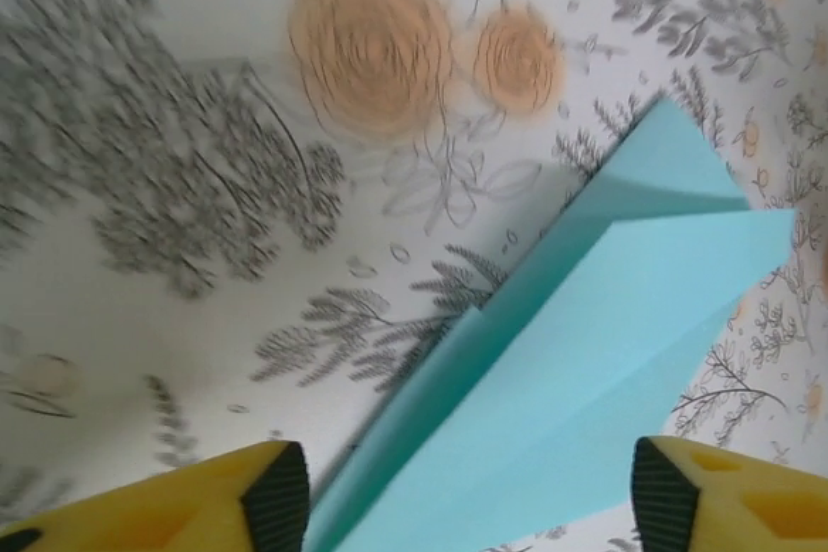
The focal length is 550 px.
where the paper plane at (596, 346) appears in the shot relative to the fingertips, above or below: above
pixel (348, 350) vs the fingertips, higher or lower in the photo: higher
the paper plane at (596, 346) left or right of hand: right
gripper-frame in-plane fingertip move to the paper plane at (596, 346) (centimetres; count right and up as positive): (3.9, -2.3)
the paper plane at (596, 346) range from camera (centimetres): 16.4
